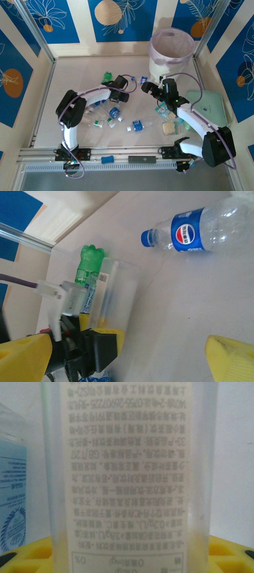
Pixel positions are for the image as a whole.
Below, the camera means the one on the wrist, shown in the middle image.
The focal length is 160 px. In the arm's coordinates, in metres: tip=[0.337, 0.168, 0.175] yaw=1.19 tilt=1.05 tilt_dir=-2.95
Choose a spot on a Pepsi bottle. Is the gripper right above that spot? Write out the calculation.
Pepsi bottle: pixel (190, 229)
Spot straight below the gripper: (211, 343)
Error right in the image ≈ 0.015 m, ignoring height (the point only appears left of the landing spot because of the viewpoint)
Error up in the image ≈ 0.140 m
Image right, in the arm's axes = (cos(yaw), sin(yaw)) = (cos(1.19), sin(1.19)) = (0.372, 0.928)
Image up, in the arm's axes = (-sin(yaw), cos(yaw)) = (-0.928, 0.372)
Move = error right * image right + error up * image up = 0.015 * (0.372, 0.928) + 0.140 * (-0.928, 0.372) = (-0.124, 0.066) m
Goal = tip + move = (0.337, 0.168) + (-0.124, 0.066) = (0.213, 0.234) m
Length of the move = sqrt((-0.124)^2 + 0.066^2) = 0.140 m
Lined up (within 0.02 m)? 0.140 >= 0.02, so no
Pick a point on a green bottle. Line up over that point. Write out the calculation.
Green bottle: pixel (88, 264)
Spot straight below the gripper: (211, 343)
Error right in the image ≈ -0.234 m
Error up in the image ≈ 0.179 m
Image right, in the arm's axes = (cos(yaw), sin(yaw)) = (cos(1.19), sin(1.19)) = (0.372, 0.928)
Image up, in the arm's axes = (-sin(yaw), cos(yaw)) = (-0.928, 0.372)
Move = error right * image right + error up * image up = -0.234 * (0.372, 0.928) + 0.179 * (-0.928, 0.372) = (-0.253, -0.151) m
Goal = tip + move = (0.337, 0.168) + (-0.253, -0.151) = (0.084, 0.017) m
Length of the move = sqrt((-0.253)^2 + (-0.151)^2) = 0.295 m
Lined up already (within 0.02 m)? 0.295 >= 0.02, so no
